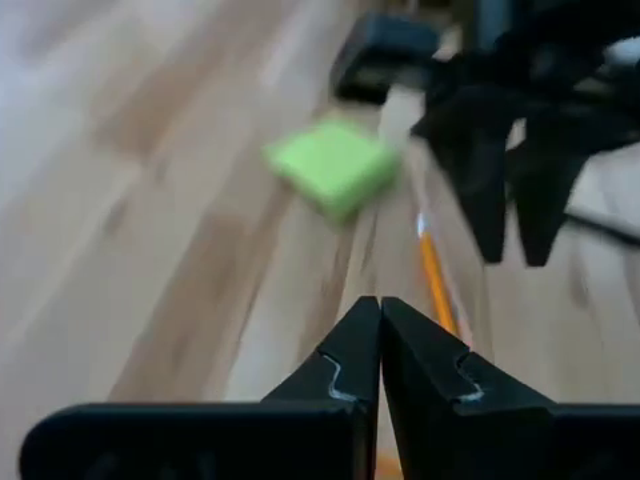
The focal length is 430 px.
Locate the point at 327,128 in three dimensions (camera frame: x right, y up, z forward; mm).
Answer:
(6, 82, 319)

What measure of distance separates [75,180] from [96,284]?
6.7 centimetres

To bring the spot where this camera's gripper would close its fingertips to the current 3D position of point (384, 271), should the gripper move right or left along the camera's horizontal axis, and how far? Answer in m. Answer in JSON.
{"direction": "right", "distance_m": 0.023}

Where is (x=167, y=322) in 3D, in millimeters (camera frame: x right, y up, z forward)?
(-73, -40, 213)

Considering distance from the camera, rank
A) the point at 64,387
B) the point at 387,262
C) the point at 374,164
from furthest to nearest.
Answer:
the point at 374,164 > the point at 387,262 > the point at 64,387

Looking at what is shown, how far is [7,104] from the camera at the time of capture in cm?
26.0

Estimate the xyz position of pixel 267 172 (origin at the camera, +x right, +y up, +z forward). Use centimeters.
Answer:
(-3.4, 4.4, 28.5)

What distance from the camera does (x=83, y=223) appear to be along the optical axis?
0.230 meters

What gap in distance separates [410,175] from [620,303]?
0.185 m

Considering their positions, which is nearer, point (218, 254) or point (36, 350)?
point (36, 350)

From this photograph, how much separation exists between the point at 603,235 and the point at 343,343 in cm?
35.8

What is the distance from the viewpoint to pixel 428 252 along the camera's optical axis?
0.929 feet

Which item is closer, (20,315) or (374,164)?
(20,315)

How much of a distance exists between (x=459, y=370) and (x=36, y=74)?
316mm

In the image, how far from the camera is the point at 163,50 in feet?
1.072

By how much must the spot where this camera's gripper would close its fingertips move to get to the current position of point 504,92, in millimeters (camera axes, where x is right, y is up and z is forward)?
(63, 84, 73)

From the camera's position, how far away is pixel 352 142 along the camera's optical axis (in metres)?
0.312

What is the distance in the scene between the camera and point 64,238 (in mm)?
223

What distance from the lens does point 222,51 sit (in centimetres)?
34.7

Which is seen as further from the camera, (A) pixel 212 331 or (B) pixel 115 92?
(B) pixel 115 92

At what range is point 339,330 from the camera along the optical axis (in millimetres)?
84

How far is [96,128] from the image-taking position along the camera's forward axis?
268mm

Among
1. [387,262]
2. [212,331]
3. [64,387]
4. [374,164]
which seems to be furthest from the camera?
[374,164]

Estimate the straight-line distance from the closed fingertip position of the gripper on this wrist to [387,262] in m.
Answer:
0.164

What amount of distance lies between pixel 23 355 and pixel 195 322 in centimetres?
7.0

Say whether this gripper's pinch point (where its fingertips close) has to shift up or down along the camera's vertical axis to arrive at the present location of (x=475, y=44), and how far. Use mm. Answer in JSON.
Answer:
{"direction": "up", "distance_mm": 108}

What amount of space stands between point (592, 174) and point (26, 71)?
0.467 m
